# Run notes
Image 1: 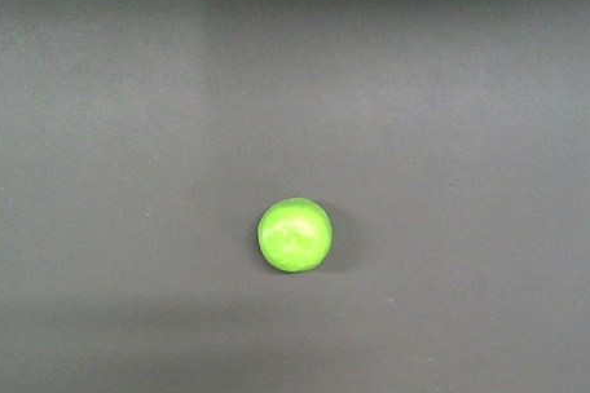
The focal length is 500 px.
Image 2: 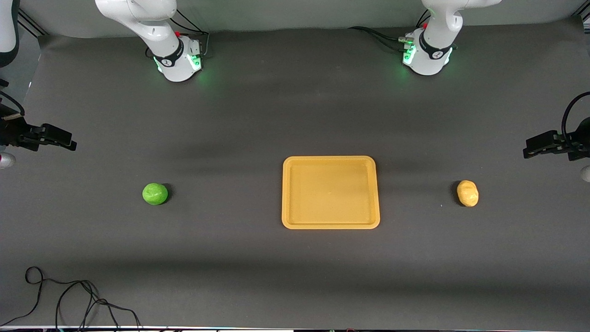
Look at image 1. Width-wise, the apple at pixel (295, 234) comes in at 3.1 inches.
